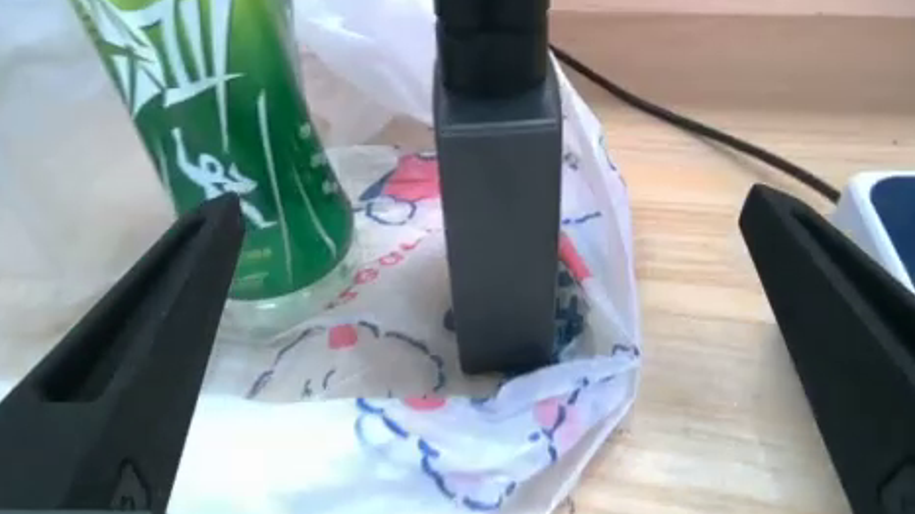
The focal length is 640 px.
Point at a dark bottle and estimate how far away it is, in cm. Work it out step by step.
Position in the image: (497, 93)
Opposite edges: (438, 149), (560, 148)
Apparent size = √((560 − 438)² + (149 − 148)²) = 122 px
Actual size ≈ 3.3 cm
Depth = focal length × actual size ÷ apparent size = 640 × 3.3 ÷ 122 = 17.3 cm
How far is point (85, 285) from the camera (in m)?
0.268
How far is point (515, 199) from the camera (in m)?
0.183
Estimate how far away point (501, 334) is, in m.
0.222
